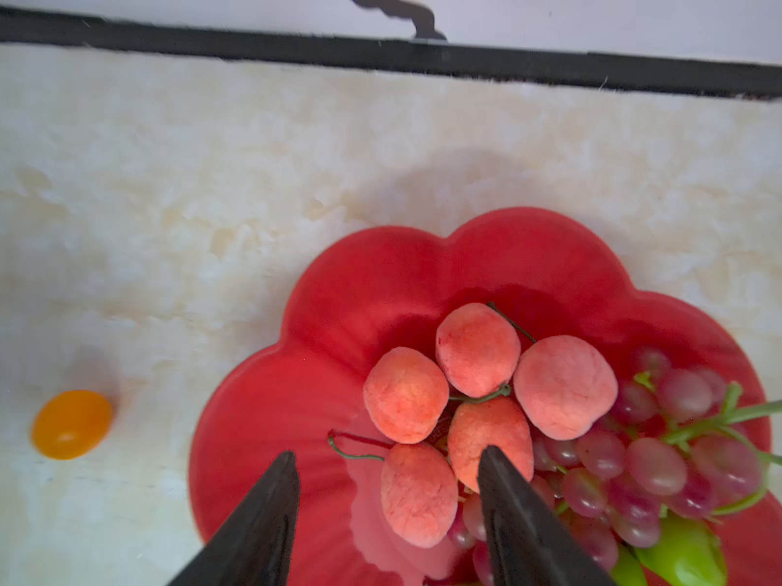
Not the length, the width: how wide is the peach at (565,379)? Round it. Reply in plain English. -> Something like 0.04 m.
How far is it from the peach at (565,379) over to the fruit bowl at (373,296)? Round it. Reply in plain English. -> My estimate is 0.09 m.
How far away does the fruit bowl sit from the point where this was shot? Round it. Reply in plain English. -> I'd say 0.16 m.
